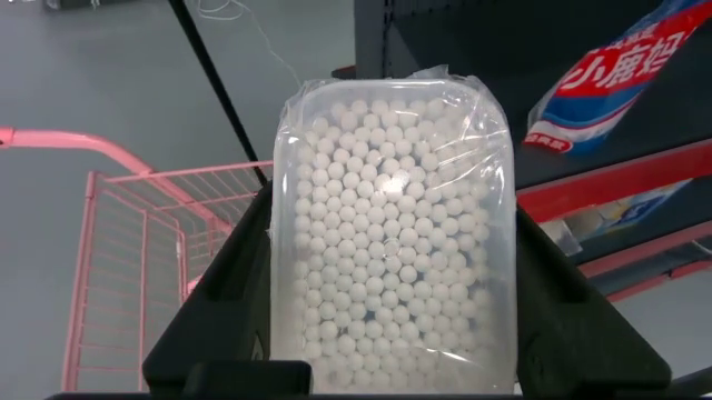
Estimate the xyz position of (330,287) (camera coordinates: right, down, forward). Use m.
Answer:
(-0.006, 0.025, 0.114)

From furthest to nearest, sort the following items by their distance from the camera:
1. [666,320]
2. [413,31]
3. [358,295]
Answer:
1. [666,320]
2. [413,31]
3. [358,295]

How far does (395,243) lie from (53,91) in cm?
228.4

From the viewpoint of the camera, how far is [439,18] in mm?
487

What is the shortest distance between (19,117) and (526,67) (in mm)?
2177

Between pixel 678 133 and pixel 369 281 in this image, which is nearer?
pixel 369 281

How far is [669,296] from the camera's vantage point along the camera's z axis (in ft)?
3.673

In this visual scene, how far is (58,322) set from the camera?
1.256 m

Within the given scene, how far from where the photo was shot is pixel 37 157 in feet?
5.180

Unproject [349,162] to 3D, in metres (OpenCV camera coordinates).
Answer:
(0.000, -0.014, 0.116)

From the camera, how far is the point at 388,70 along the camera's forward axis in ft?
1.803

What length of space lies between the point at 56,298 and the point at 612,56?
5.501 feet

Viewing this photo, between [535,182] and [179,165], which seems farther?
[179,165]

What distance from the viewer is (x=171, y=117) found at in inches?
66.15

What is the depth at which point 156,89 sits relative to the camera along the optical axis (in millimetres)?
1769

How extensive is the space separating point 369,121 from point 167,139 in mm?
1730

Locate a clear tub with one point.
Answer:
(388,300)

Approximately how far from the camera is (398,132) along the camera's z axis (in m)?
0.118
